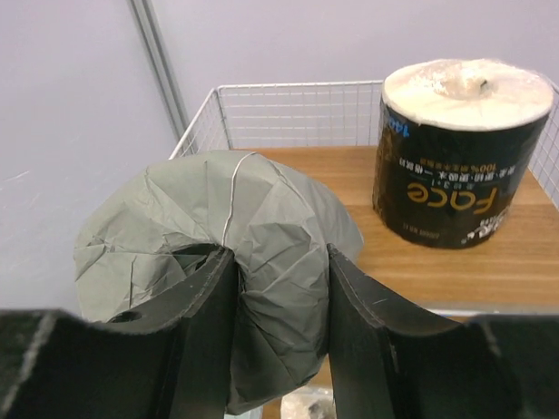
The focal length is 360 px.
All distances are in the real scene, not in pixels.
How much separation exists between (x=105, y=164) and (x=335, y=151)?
51.2 cm

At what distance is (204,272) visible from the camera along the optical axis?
0.355 feet

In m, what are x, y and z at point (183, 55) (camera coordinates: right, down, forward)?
(-0.189, -0.303, 0.698)

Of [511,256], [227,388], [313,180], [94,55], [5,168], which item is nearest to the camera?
[227,388]

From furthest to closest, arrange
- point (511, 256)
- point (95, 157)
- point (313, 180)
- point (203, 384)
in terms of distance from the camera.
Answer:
point (95, 157), point (511, 256), point (313, 180), point (203, 384)

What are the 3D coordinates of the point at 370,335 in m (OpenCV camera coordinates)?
(0.017, 0.023, 0.064)

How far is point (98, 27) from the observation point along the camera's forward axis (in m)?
0.61

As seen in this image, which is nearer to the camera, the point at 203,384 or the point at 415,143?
the point at 203,384

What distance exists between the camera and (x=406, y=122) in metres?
0.22

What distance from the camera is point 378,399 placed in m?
0.06

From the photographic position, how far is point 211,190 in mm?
135

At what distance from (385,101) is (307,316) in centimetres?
16.9

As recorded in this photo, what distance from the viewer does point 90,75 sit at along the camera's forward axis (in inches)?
24.27

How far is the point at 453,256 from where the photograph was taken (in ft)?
0.82

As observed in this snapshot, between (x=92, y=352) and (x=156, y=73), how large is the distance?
780 millimetres

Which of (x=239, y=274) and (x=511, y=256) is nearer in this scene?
(x=239, y=274)

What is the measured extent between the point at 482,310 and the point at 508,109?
0.12 m

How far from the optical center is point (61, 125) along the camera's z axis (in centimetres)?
59.8

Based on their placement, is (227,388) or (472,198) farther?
(472,198)

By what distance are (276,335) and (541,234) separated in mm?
235

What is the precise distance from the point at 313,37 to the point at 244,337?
1.889 ft

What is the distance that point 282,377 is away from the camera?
0.13 metres

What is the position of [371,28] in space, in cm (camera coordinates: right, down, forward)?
(14.5, -28.4, 55.2)
